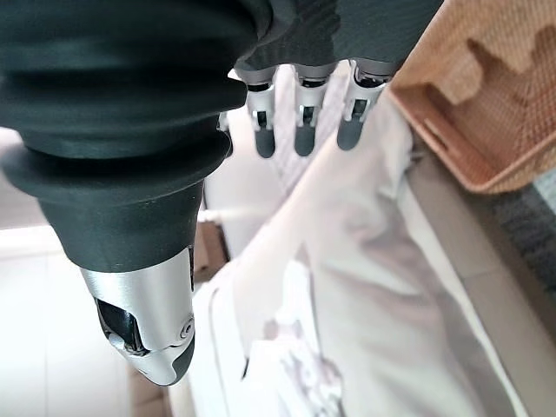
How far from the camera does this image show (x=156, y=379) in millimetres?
93

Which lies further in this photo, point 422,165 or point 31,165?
point 422,165

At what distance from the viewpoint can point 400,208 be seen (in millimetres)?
459

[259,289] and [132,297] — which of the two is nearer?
[132,297]

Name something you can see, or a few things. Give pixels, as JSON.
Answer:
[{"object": "basket", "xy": [486, 95]}]

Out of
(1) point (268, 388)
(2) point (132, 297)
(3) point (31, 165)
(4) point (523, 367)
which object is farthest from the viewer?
(1) point (268, 388)

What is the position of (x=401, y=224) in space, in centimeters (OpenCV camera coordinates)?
(22.6, 0.4, 45.6)

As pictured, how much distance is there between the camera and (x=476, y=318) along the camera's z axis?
406mm

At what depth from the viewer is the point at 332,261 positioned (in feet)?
1.53

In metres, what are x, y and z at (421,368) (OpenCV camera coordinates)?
(0.221, 0.208, 0.389)

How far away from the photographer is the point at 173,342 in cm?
8.7

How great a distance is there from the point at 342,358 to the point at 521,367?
0.783 feet

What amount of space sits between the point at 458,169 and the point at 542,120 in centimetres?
14.1

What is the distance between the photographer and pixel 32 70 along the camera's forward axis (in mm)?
46

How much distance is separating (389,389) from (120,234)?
45.5 centimetres

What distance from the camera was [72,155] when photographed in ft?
0.18

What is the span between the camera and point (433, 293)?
427 millimetres

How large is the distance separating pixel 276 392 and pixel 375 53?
0.56 m
